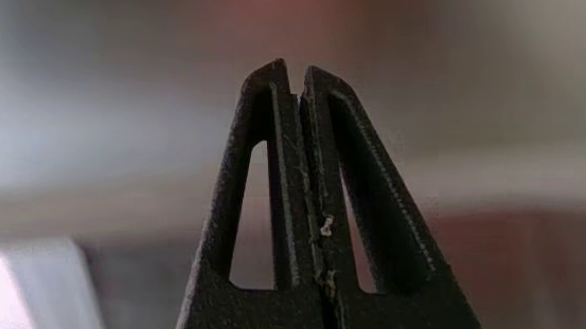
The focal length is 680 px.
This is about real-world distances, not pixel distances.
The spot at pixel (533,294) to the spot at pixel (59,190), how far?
0.380 m.
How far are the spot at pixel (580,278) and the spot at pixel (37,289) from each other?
0.447 m.
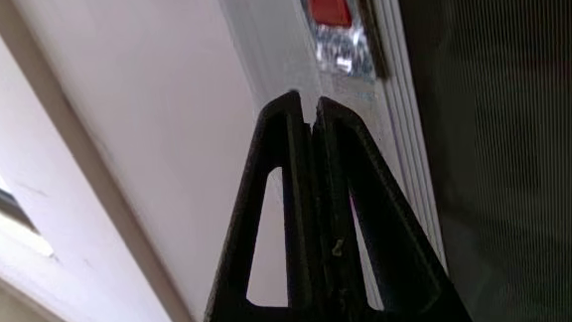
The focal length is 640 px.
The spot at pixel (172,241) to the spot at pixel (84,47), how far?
0.366 m.
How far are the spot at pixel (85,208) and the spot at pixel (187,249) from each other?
0.197 m.
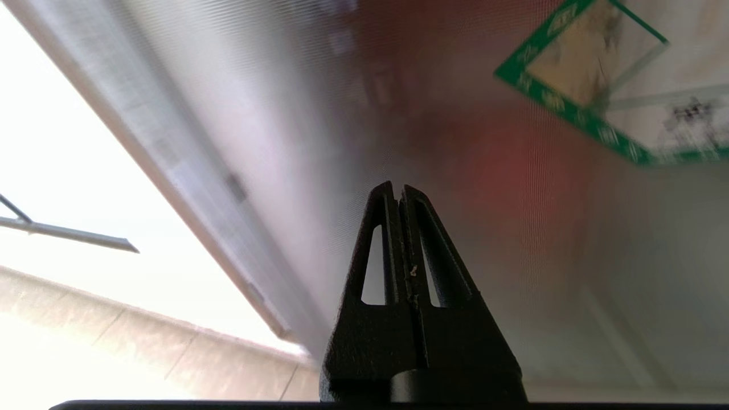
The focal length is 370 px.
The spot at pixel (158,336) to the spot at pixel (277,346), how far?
0.741 m.
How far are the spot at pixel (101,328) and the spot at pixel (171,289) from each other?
0.834 m.
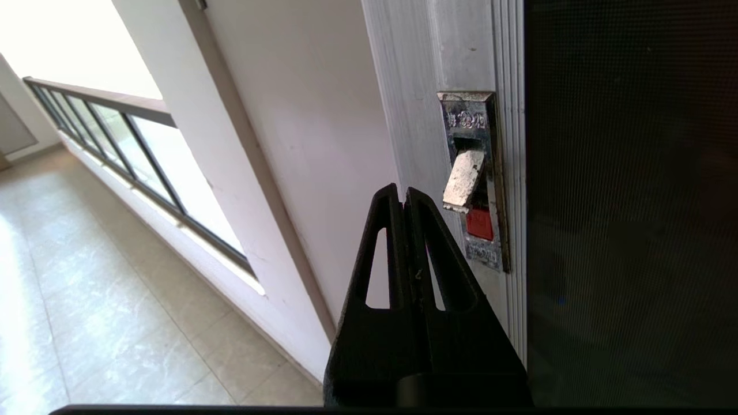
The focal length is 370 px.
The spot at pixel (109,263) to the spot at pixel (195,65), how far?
2.834 m.
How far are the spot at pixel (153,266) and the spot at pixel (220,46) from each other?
2.527 m.
